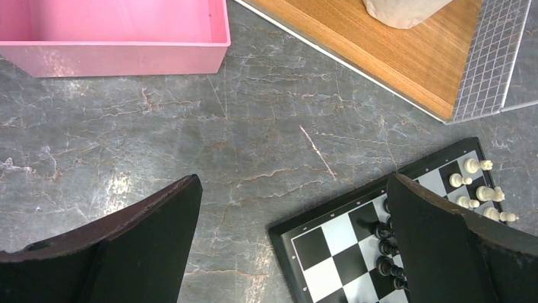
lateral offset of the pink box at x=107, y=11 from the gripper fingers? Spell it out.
Six inches to the left
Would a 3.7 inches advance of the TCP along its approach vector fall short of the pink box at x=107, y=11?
Yes
